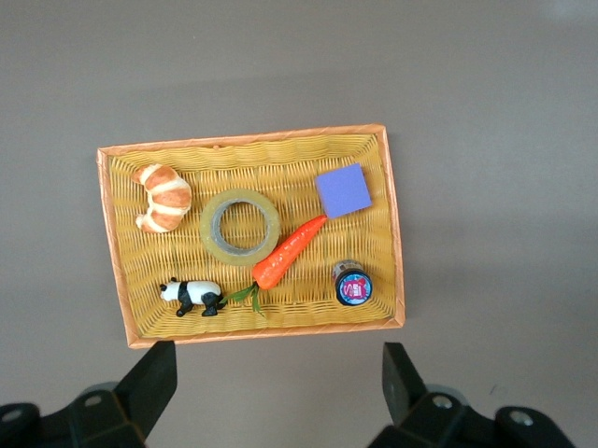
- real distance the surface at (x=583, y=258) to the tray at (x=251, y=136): 21.3 inches
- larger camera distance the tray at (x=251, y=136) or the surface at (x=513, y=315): the surface at (x=513, y=315)
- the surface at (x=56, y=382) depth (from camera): 22.3 inches
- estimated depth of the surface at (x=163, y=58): 21.0 inches
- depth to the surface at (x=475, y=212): 21.8 inches
